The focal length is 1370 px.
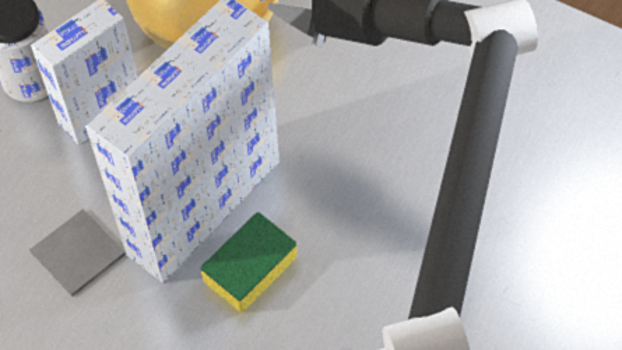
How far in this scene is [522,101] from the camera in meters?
1.68

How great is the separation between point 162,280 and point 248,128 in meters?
0.20

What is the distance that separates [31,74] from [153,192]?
12.43 inches

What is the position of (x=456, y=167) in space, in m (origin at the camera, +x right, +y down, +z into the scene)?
(0.134, -0.007, 1.253)

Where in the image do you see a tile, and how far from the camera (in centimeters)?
[77, 252], 158.6 centimeters

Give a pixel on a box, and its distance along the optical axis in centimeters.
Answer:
(189, 137), 140.1 centimeters

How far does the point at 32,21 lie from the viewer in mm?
1580

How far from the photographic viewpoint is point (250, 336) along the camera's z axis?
154.0 centimetres

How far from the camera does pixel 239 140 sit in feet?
4.96

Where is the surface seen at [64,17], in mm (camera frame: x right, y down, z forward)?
(-309, -198, 1752)

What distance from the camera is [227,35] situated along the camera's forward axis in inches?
54.46

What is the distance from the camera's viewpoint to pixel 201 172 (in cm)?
147.9

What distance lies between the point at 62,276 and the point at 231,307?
0.635 feet

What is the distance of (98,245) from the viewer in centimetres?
159.0

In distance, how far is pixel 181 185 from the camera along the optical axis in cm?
145.4
